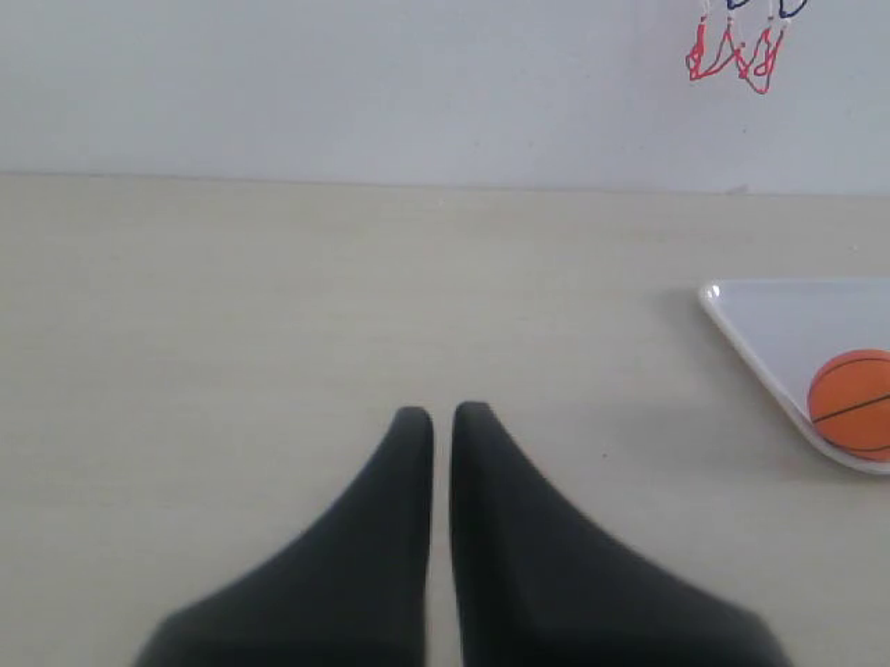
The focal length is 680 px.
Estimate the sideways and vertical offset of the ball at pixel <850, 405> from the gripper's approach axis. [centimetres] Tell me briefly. Move 22.3 centimetres right and 11.5 centimetres down.
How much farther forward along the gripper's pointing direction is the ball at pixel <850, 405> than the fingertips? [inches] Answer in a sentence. Only counting the approach direction, the ball at pixel <850, 405> is forward of the fingertip plane by 9.3 inches.
